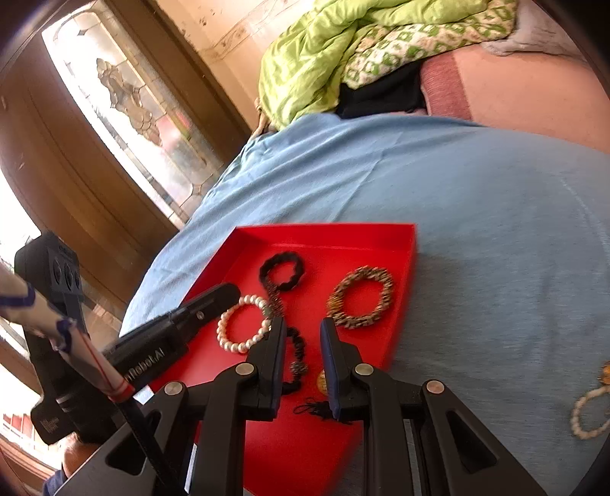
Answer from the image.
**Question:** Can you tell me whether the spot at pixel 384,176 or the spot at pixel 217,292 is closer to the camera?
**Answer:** spot at pixel 217,292

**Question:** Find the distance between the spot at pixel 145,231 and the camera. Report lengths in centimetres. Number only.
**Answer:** 77.8

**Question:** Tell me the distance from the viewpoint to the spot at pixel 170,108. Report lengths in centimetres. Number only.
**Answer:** 73.0

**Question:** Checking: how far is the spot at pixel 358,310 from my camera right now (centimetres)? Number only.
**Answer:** 19.1

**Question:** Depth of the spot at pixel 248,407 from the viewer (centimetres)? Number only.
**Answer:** 6.6

